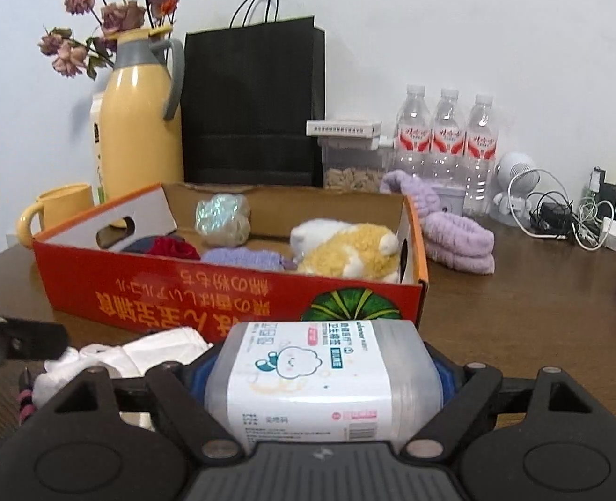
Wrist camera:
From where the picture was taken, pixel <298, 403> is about 0.08 m away.
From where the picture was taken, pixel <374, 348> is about 0.10 m away.
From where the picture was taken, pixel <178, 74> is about 0.43 m away.
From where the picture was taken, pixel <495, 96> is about 0.55 m away.
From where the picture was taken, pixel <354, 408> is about 0.08 m away.
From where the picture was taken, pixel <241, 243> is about 0.42 m away.
